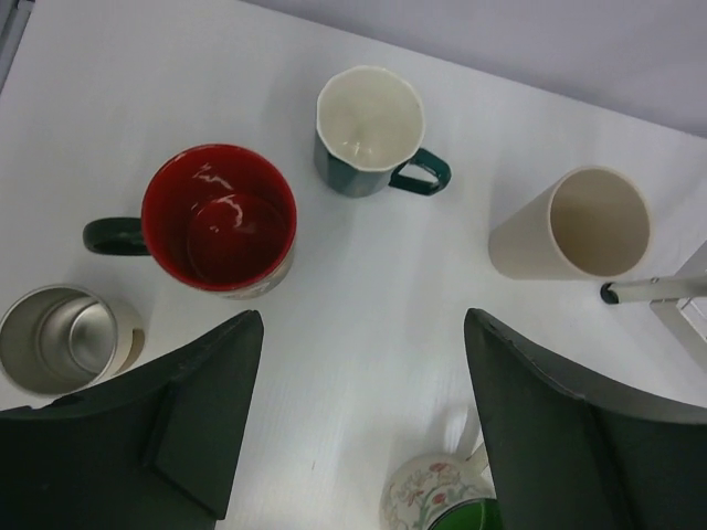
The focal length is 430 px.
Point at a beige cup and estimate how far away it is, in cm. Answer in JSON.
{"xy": [586, 229], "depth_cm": 37.6}
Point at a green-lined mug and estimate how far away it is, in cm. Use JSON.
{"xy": [369, 109], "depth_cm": 38.6}
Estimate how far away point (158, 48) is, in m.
0.416
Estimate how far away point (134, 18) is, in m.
0.416
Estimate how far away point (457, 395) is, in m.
0.414
